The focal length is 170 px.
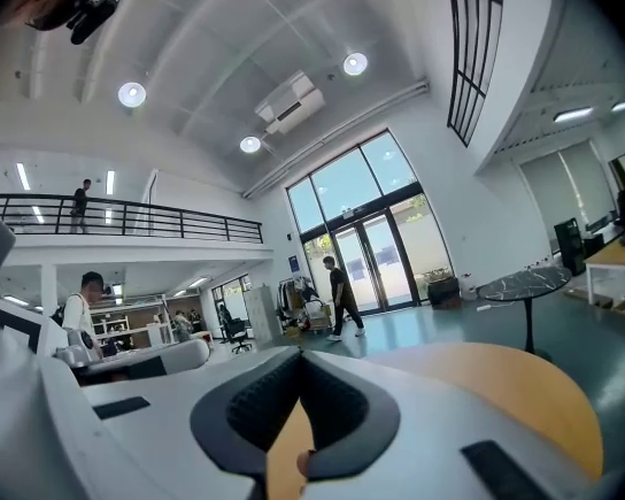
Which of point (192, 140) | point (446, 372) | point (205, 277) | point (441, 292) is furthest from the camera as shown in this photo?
point (205, 277)

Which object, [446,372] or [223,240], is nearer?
[446,372]

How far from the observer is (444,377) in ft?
1.35

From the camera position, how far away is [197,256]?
320.6 cm

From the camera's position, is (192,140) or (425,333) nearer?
(425,333)

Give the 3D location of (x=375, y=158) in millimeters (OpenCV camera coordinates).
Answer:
(1598, -2346, 4077)

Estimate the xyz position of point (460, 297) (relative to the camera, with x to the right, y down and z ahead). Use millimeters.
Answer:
(2821, 832, 2685)

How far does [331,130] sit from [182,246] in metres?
4.35

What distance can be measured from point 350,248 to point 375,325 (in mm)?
1950

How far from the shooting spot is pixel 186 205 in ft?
11.95

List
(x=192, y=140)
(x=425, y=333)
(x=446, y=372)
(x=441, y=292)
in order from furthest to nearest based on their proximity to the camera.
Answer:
(x=192, y=140) > (x=441, y=292) > (x=425, y=333) > (x=446, y=372)

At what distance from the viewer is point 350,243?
4361 millimetres

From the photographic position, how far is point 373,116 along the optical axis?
149.87 inches

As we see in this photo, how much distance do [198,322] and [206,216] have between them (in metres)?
4.43

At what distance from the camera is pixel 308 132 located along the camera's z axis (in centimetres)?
441.4

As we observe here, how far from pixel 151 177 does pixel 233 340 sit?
530.4 cm

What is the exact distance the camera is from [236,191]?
17.114 ft

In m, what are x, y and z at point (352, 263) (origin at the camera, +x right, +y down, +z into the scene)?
(1.003, 0.342, 4.316)

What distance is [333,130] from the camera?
391.5 cm

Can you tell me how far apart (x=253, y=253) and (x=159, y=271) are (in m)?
2.42

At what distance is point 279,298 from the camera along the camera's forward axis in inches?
181.32

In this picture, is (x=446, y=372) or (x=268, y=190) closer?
(x=446, y=372)

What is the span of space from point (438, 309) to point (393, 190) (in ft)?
9.09
